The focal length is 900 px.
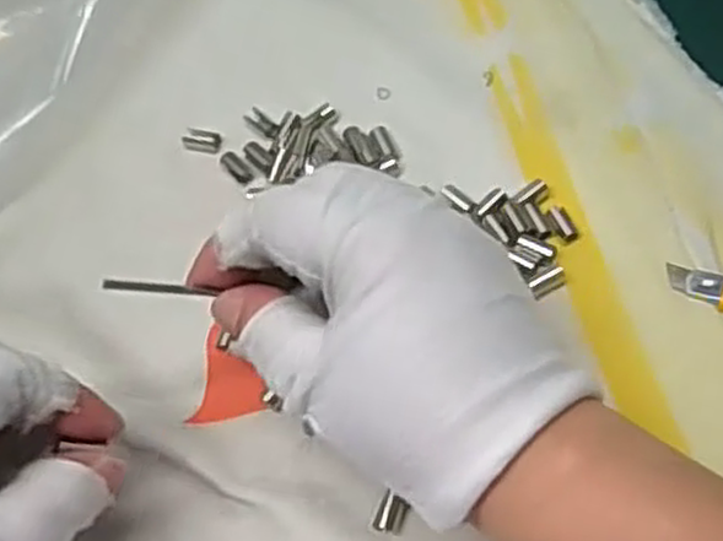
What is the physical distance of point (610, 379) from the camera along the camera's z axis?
311 mm

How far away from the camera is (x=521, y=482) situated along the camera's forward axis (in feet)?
0.767

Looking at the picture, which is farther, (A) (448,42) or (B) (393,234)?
(A) (448,42)

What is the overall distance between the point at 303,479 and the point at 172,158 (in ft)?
0.501

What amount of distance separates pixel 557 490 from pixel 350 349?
0.067 metres

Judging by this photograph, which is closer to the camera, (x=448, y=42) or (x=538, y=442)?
(x=538, y=442)

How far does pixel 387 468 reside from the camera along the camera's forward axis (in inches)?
9.69

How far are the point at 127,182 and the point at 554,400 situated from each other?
225mm

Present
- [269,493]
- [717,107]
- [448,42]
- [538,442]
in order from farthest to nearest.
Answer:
1. [448,42]
2. [717,107]
3. [269,493]
4. [538,442]

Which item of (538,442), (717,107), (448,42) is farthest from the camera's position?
(448,42)

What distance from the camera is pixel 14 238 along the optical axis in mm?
389

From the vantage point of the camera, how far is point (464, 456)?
0.234 meters

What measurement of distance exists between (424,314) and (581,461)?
56 millimetres

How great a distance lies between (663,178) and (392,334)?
0.159m

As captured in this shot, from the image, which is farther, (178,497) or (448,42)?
(448,42)

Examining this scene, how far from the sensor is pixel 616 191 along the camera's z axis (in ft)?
1.130

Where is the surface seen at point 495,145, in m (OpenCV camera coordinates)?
(0.055, -0.051, 0.364)

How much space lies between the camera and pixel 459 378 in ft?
0.770

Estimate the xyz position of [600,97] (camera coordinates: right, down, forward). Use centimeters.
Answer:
(10.1, -7.3, 36.8)

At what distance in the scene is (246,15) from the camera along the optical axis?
16.28 inches

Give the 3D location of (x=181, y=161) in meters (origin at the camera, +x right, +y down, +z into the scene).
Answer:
(-0.074, -0.046, 0.394)

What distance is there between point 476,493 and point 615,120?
0.189m

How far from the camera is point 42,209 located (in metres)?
0.394
